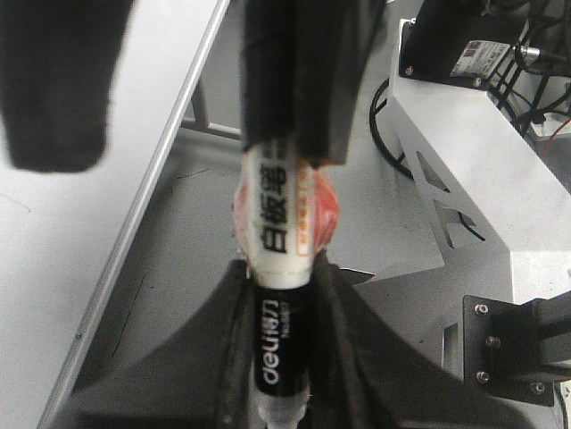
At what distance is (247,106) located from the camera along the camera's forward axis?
10.2 centimetres

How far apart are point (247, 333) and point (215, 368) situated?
3.2 cm

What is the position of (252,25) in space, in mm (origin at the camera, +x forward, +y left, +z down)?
(96, 7, -37)

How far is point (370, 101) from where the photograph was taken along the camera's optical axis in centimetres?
141.6

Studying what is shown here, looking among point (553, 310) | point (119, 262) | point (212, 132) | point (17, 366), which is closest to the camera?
point (553, 310)

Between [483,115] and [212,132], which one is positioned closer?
[483,115]

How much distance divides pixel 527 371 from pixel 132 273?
97.3cm

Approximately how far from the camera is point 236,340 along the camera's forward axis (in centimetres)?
8.6

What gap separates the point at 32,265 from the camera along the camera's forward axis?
369 millimetres

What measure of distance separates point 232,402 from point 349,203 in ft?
3.875

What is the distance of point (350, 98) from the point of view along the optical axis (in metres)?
0.092

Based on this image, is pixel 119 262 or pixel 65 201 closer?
pixel 65 201

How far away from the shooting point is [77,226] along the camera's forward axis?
1.323 ft

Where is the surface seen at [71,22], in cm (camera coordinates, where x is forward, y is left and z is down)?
(10.1, 4.9, -3.9)

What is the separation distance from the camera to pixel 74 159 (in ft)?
0.585

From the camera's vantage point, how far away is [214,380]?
6.5 cm

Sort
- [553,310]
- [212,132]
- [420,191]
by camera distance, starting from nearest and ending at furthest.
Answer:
[553,310]
[420,191]
[212,132]

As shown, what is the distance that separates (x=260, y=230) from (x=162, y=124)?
417 millimetres

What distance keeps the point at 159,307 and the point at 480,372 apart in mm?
877

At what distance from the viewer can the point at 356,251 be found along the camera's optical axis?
3.848 ft

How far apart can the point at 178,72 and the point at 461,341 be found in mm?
405

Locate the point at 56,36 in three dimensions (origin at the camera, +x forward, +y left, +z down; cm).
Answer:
(9.5, 5.0, -3.4)
